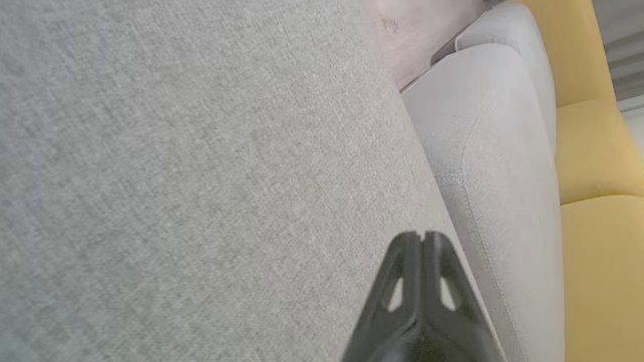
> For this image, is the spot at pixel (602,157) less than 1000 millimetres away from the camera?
no
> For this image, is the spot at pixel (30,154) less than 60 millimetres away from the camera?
no
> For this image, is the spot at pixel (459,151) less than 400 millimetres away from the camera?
no
